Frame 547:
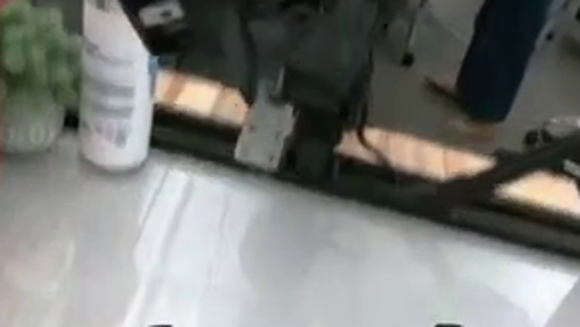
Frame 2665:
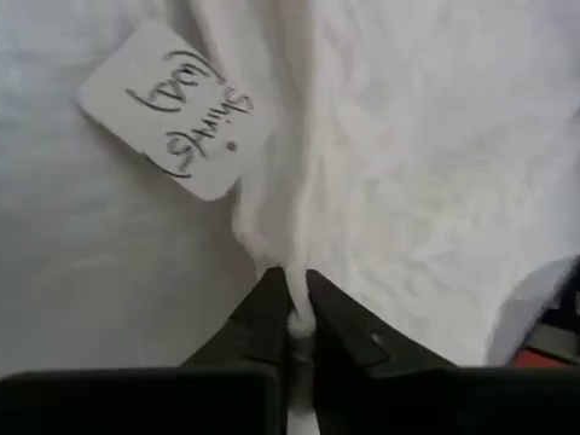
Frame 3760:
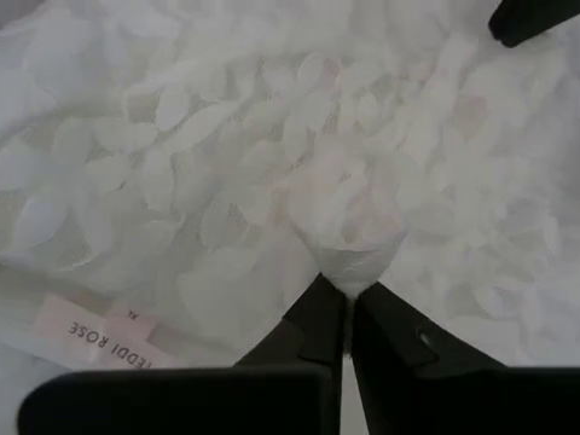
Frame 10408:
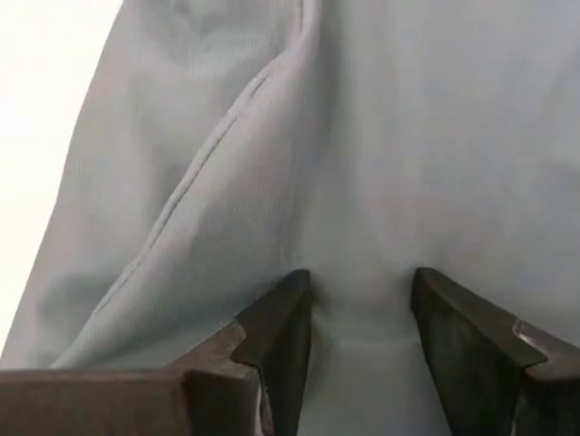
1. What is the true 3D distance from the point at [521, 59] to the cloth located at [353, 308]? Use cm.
8.1 centimeters
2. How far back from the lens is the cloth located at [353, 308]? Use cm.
10.6 centimeters
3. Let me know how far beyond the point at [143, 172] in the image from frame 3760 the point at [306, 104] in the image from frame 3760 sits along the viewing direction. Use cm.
2.8 centimeters
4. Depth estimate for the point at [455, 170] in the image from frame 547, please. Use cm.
83.5 centimeters
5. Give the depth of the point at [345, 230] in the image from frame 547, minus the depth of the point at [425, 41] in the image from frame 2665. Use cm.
48.1 centimeters
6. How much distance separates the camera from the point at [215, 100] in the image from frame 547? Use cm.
86.8 centimeters
